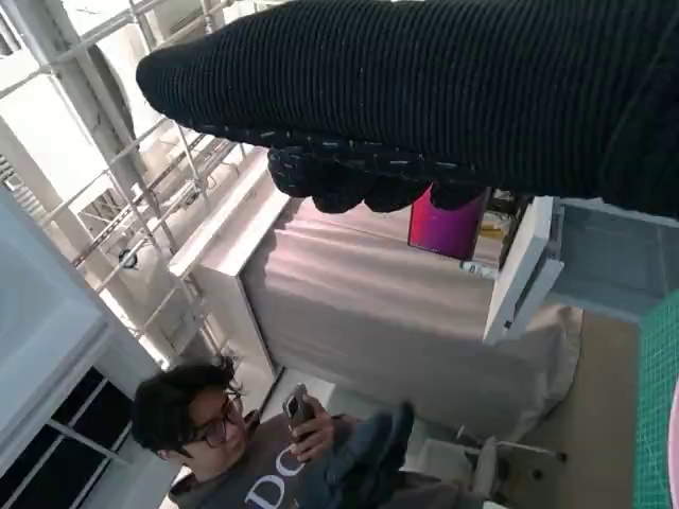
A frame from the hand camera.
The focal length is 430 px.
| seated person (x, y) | (266, 446) |
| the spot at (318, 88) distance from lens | 7.0 cm. |
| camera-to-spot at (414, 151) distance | 7.1 cm. |
